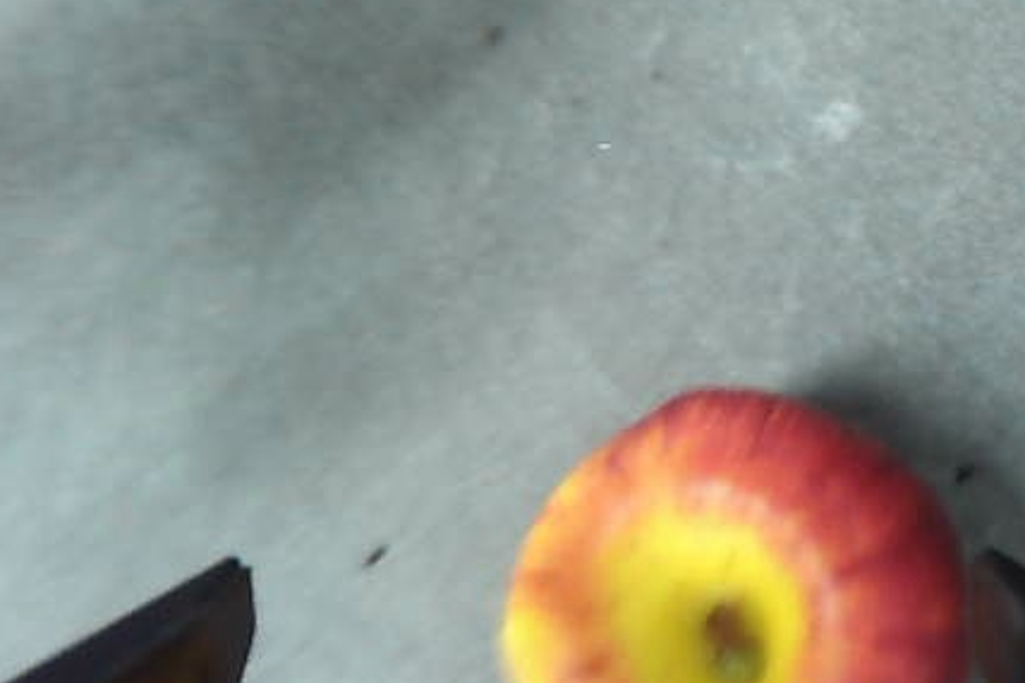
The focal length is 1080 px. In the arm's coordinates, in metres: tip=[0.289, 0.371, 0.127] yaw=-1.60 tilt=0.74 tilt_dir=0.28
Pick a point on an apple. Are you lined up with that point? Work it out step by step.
Apple: pixel (731, 631)
Going straight down, the gripper lands at: (679, 611)
Gap right in the picture ≈ 0.007 m
Gap up in the picture ≈ -0.003 m
Picture right, in the arm's axes = (cos(yaw), sin(yaw)) = (cos(-1.60), sin(-1.60)) = (-0.029, -1.000)
Picture up, in the arm's axes = (-sin(yaw), cos(yaw)) = (1.000, -0.029)
Move = gap right × picture right + gap up × picture up = 0.007 × (-0.029, -1.000) + (-0.003) × (1.000, -0.029) = (-0.003, -0.007) m
Target = tip + move = (0.289, 0.371) + (-0.003, -0.007) = (0.286, 0.364) m
Distance to move = √((-0.003)² + (-0.007)²) = 0.008 m
Lined up (within 0.02 m)? 0.008 < 0.02, so yes
